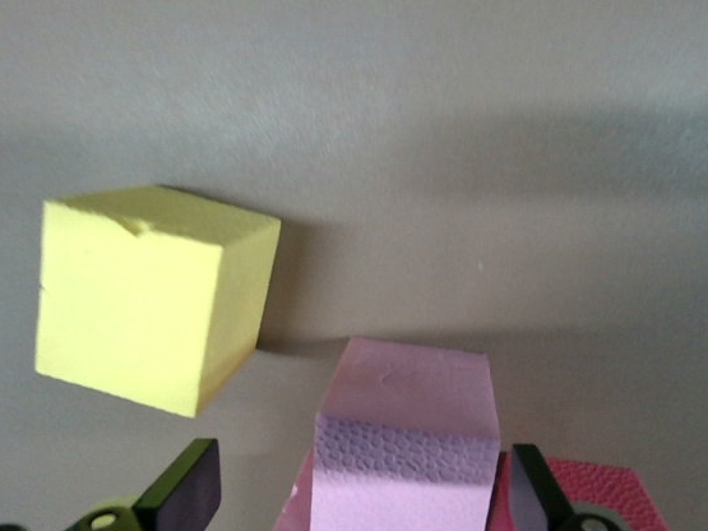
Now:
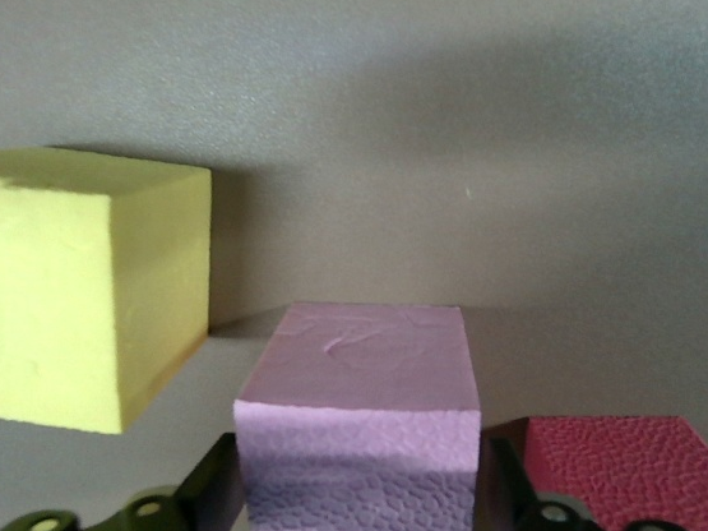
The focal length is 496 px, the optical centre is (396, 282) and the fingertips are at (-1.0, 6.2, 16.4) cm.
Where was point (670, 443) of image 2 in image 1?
[618, 490]
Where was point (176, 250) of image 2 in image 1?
[250, 283]
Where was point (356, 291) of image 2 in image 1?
[382, 329]
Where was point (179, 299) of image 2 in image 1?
[244, 319]
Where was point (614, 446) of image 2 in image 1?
[572, 485]
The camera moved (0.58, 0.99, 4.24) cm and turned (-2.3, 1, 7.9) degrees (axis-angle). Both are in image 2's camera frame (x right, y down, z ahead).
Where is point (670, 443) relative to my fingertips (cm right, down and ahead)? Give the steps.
Match in image 1: (618, 490)
Lens distortion: small
Without the rotation = (618, 490) rotated by (2.3, -1, -7.9) degrees = (629, 435)
Shift in x = 629 − 670 = -41 px
Pixels from centre = 629 − 396 = 233 px
Depth = (focal length × move right − pixels from centre × move ahead) / shift = (496 × 0.58 − 233 × 4.24) / (-41) = (287.68 − 987.92) / (-41) = -700.24 / (-41) = 17.1 cm
Right of the camera = (x − centre x) × depth / focal length = (670 − 396) × 17.1 / 496 = 9.4 cm
Down from the camera = (y − centre y) × depth / focal length = (443 − 282) × 17.1 / 496 = 5.6 cm
From the fingertips = (right, down, depth) − fingertips = (9.4, 5.6, 17.1) − (-1.0, 6.2, 16.4) = (10.4, -0.6, 0.7) cm
If I closed now, would that point be between the fingertips? no
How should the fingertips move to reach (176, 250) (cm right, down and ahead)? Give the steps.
Match in image 1: (250, 283)
Lens distortion: small
Without the rotation = (250, 283) rotated by (2.3, -1, -7.9) degrees = (241, 284)
Shift in x = 241 − 176 = 65 px
Pixels from centre = 241 − 396 = -155 px
Depth = (focal length × move right − pixels from centre × move ahead) / shift = (496 × 0.58 − (-155) × 4.24) / 65 = (287.68 − (-657.2)) / 65 = 944.88 / 65 = 14.5 cm
Right of the camera = (x − centre x) × depth / focal length = (176 − 396) × 14.5 / 496 = -6.4 cm
Down from the camera = (y − centre y) × depth / focal length = (250 − 282) × 14.5 / 496 = -0.9 cm
From the fingertips = (right, down, depth) − fingertips = (-6.4, -0.9, 14.5) − (-1.0, 6.2, 16.4) = (-5.4, -7.1, -1.9) cm
If I closed now, would that point be between the fingertips? no
